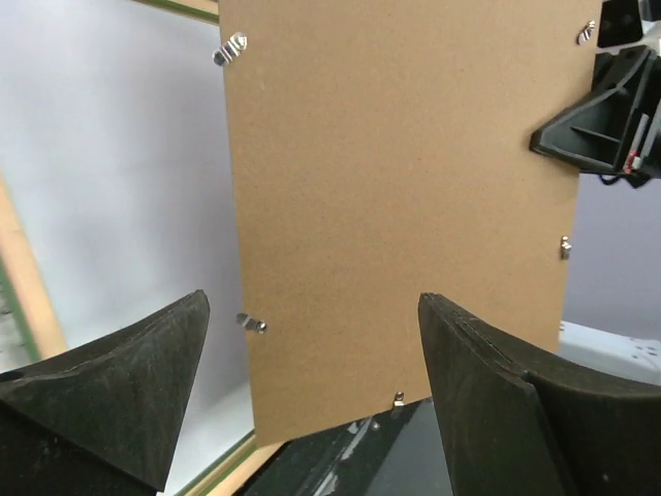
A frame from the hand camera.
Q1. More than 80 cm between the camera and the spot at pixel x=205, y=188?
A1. No

